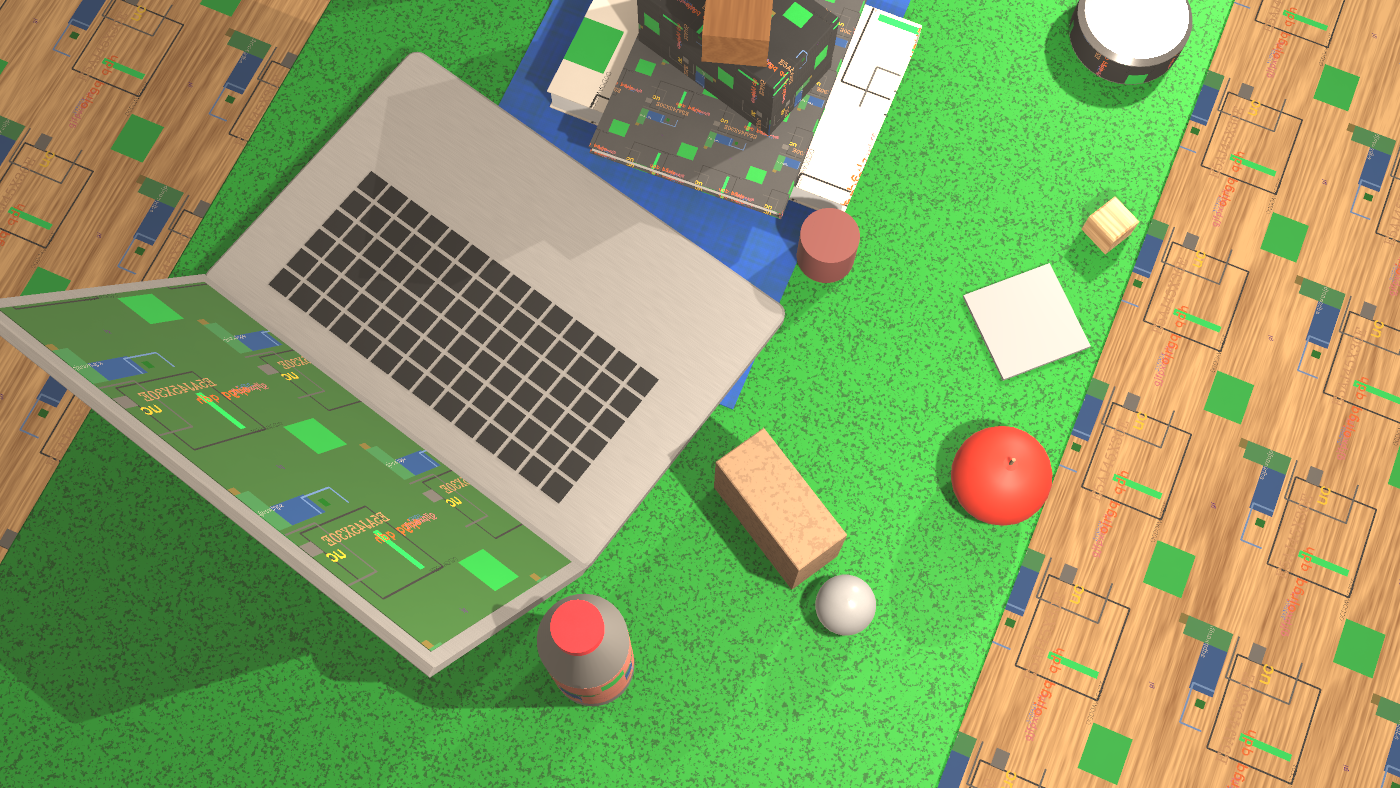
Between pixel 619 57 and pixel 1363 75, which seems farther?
pixel 1363 75

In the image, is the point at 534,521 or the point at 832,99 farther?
the point at 832,99

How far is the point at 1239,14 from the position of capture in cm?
203.7

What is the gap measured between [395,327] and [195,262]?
15.9cm

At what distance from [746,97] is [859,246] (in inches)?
5.37

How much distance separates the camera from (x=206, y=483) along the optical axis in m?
0.85

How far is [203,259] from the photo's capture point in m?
1.10

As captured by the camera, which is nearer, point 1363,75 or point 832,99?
point 832,99

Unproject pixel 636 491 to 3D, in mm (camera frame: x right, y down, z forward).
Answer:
(-43, 66, 1038)

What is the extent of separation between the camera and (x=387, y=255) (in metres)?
1.09

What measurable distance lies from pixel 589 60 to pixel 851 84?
0.633 ft

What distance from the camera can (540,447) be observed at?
1.05 meters

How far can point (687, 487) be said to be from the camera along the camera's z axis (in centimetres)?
105.2

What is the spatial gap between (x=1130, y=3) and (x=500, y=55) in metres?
0.47

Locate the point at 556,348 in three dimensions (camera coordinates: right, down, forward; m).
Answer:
(-0.100, -0.032, 1.068)

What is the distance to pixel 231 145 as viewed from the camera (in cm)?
196.6

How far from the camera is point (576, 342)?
1.07 meters
